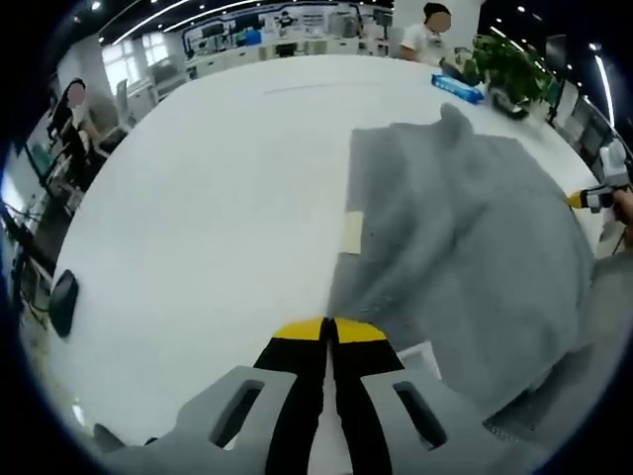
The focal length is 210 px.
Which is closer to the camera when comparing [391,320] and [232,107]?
[391,320]

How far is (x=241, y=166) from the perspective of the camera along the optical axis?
21.9cm

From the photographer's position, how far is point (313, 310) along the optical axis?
5.18 inches

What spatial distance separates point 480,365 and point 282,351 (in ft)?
0.420

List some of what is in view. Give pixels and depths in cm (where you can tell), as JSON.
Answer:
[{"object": "grey towel", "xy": [465, 247], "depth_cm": 13.8}, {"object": "pale label", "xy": [352, 234], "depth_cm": 16.4}, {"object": "person", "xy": [425, 35]}, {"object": "white table", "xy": [218, 198], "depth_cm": 19.1}]

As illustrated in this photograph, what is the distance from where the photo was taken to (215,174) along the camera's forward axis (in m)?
0.213

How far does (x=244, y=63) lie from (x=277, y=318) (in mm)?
2675

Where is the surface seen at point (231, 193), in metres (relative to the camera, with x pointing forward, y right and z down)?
(0.194, -0.093, -0.037)

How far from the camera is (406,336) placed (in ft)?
0.382

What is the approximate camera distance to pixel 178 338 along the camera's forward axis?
0.113 metres

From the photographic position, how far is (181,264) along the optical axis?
14.9cm

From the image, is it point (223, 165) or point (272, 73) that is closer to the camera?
point (223, 165)

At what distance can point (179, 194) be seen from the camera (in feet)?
0.648

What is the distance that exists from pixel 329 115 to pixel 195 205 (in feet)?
0.762

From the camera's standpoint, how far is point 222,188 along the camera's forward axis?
7.84 inches

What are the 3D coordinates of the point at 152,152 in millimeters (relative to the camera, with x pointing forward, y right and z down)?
(269, -317, -143)

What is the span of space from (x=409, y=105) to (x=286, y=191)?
12.85 inches

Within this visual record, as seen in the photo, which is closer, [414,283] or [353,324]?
[353,324]
